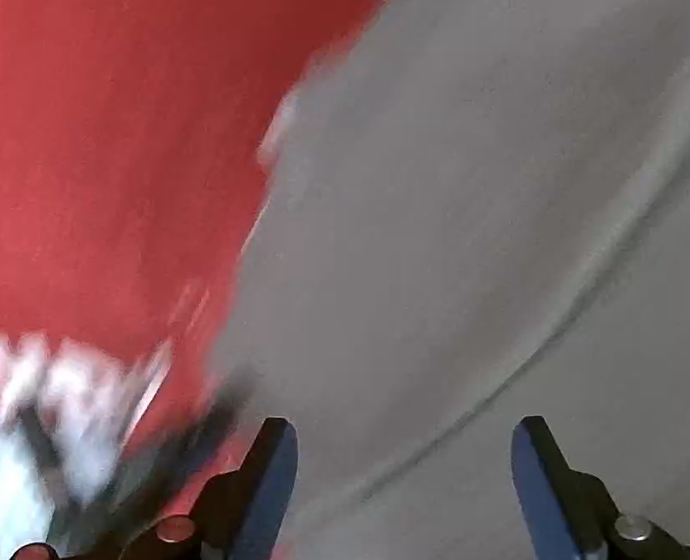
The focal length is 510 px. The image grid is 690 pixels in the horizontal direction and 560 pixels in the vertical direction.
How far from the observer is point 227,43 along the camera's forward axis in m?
0.254

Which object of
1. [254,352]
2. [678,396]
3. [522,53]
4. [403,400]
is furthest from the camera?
[254,352]

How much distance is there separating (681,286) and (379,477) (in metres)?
0.160

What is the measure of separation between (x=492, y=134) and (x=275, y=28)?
0.484 feet

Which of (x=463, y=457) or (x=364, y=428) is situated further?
(x=364, y=428)

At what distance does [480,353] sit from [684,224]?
0.085 meters

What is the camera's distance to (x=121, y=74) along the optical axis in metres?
0.256

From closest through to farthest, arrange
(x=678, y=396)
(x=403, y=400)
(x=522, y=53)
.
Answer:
(x=678, y=396)
(x=522, y=53)
(x=403, y=400)

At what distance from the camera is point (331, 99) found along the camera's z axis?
0.839 feet

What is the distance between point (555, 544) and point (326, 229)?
0.209 metres

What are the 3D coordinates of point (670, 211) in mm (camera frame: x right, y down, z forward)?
(83, -18, 111)

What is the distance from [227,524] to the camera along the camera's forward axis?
0.077 metres

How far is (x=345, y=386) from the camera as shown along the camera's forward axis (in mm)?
247

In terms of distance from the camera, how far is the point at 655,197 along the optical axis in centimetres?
11.5

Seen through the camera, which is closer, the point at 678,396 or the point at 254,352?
the point at 678,396

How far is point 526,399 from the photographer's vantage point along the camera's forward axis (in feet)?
0.501

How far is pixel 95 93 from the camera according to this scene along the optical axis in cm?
26.5

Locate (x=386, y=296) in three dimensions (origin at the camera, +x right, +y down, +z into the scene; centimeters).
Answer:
(1.8, 0.7, 22.1)

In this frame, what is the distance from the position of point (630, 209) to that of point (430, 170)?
9.1cm

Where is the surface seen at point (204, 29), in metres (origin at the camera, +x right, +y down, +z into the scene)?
(-0.077, -0.132, 0.241)

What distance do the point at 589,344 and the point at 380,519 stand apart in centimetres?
13.9

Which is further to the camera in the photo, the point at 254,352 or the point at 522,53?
the point at 254,352

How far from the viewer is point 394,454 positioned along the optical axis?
212mm
